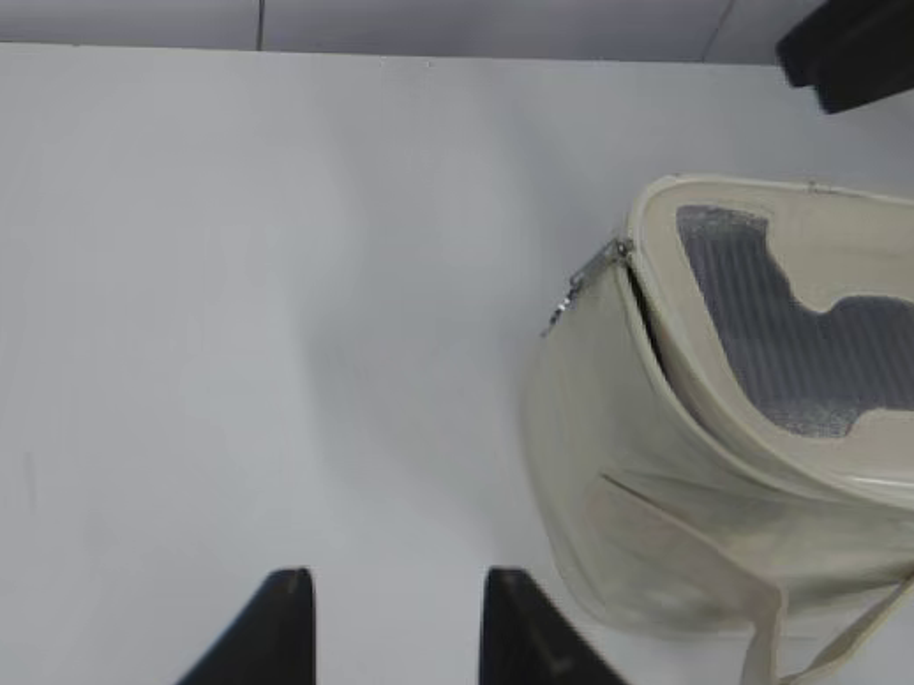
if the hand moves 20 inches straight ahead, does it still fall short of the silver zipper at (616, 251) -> no
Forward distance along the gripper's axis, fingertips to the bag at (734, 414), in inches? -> About 6.6 inches.
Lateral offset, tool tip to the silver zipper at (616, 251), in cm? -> That's 8.8 centimeters to the right.
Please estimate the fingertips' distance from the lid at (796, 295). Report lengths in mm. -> Around 284 millimeters to the lid at (796, 295).
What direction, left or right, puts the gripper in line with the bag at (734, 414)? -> Right, as far as I can tell.
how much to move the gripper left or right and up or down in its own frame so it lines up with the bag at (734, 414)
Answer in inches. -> It's 4.5 inches to the right and 1.5 inches down.
